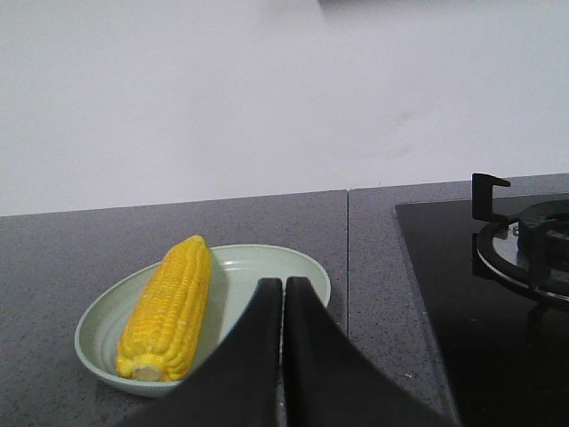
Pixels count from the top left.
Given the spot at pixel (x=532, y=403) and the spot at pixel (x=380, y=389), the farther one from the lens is the spot at pixel (x=532, y=403).
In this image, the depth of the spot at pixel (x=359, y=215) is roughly 576 mm.
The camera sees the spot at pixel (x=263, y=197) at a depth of 685 mm.
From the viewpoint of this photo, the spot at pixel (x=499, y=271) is 391 mm away.
